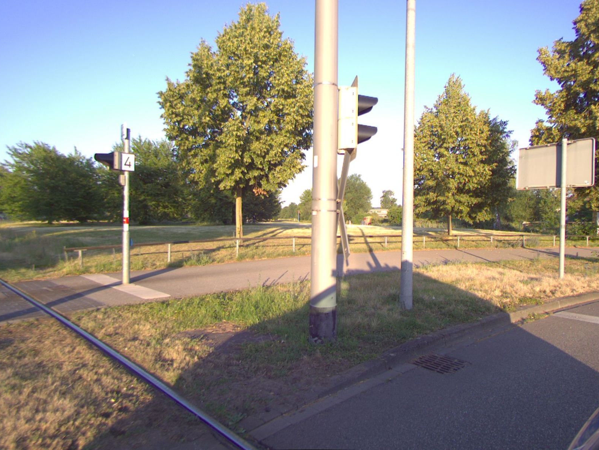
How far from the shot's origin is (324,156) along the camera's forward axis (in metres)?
4.45

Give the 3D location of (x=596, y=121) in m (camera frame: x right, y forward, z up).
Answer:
(9.09, 11.00, 3.04)

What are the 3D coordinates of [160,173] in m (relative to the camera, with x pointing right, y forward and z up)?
(-15.36, 41.82, 5.47)

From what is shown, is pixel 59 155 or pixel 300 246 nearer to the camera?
pixel 300 246

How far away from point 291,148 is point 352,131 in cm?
1192

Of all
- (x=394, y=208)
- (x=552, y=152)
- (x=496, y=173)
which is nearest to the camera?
(x=552, y=152)

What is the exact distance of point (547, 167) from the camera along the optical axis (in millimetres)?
9446

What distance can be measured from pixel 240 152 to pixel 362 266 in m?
5.99

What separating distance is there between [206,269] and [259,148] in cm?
516

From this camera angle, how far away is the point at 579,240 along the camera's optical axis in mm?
22555

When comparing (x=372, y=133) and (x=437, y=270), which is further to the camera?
(x=437, y=270)

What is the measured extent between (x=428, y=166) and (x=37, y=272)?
17160 mm

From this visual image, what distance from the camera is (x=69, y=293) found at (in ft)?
24.5

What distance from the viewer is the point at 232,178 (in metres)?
14.3

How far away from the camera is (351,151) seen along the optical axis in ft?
14.1

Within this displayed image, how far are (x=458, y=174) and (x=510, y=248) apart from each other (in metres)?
4.36

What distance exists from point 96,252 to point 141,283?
6.43m

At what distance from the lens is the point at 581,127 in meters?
11.6

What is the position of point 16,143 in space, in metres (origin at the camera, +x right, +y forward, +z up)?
(-28.83, 39.02, 7.96)

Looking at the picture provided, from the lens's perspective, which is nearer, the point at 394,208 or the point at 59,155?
the point at 59,155

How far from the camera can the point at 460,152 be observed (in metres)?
19.3

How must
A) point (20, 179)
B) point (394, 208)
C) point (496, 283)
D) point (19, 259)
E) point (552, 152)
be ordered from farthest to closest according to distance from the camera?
1. point (394, 208)
2. point (20, 179)
3. point (19, 259)
4. point (552, 152)
5. point (496, 283)

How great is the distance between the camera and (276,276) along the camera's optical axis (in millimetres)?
9399
